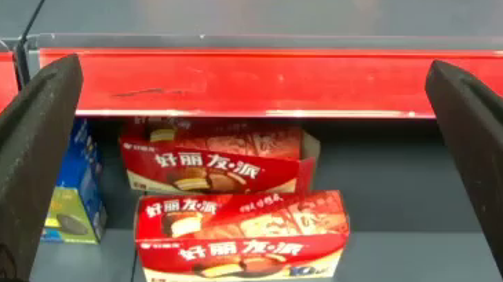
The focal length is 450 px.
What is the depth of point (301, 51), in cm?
25.8
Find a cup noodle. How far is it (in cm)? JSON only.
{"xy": [225, 156], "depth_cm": 57.9}
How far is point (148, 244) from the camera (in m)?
0.50
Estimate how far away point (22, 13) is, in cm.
28.4
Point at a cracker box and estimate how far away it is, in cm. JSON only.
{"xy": [234, 237], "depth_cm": 50.0}
